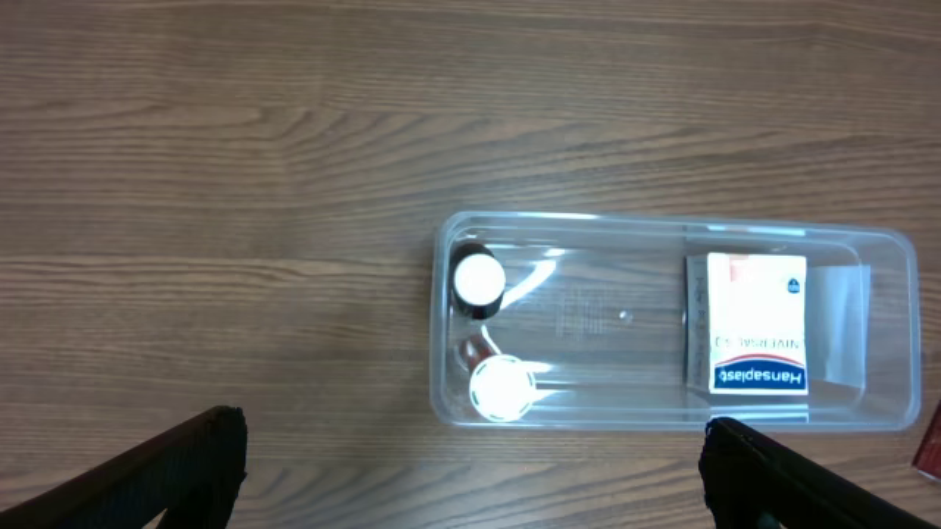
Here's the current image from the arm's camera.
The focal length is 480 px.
sideways offset of the white cap at x=502, y=376 from fingertips (metres; use signs: + is right):
+0.015
approach-axis distance from the fingertips to the white cap at x=502, y=376 (metres):
0.122
